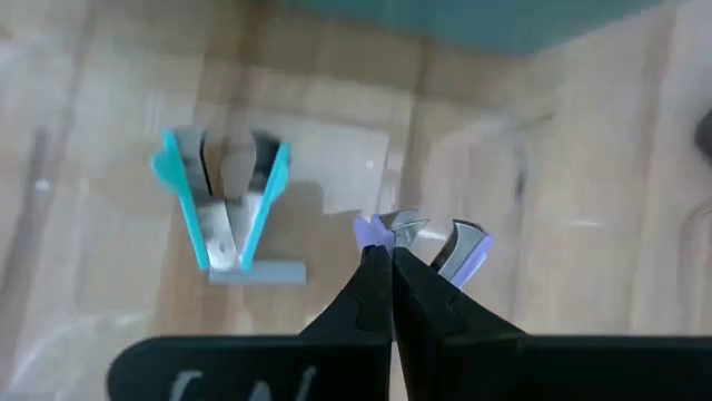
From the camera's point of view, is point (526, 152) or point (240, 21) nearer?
point (240, 21)

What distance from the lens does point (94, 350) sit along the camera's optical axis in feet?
0.435

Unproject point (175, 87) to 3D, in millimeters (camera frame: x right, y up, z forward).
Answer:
(-73, 46, 141)

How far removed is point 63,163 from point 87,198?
0.015m

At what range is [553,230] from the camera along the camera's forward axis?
17.7cm

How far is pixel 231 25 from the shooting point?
14.6 cm

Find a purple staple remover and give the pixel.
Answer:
[462,253]

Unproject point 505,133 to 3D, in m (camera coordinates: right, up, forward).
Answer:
(0.070, 0.034, 0.172)

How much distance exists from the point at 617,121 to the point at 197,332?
224 millimetres

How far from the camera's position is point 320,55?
6.05 inches

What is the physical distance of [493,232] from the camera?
0.558 ft

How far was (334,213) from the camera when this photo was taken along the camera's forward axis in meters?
0.154

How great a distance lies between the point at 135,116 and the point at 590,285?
0.221 metres

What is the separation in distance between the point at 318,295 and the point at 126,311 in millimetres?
74

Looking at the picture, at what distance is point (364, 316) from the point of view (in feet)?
0.212

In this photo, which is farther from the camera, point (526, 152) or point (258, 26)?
point (526, 152)

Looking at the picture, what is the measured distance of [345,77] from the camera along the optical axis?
0.156 meters

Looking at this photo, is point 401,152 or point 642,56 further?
point 642,56
